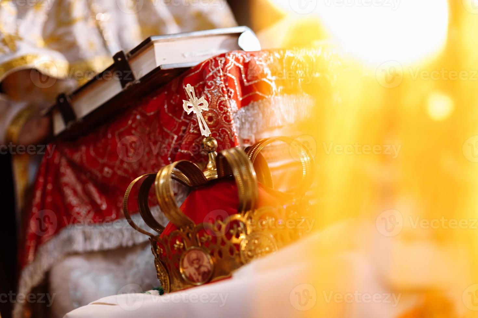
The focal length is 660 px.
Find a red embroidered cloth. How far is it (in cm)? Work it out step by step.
Position in the image: (160, 144)
Edges: (24, 229), (322, 48)
Apparent size = √((322 - 24)² + (229 - 48)²) = 349 px
True size ≈ 48.0 cm
Depth = focal length × true size / apparent size = 660 × 48.0 / 349 = 90.8 cm
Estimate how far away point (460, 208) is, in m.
0.59
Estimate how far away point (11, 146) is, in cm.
107.3
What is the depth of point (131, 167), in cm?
93.5
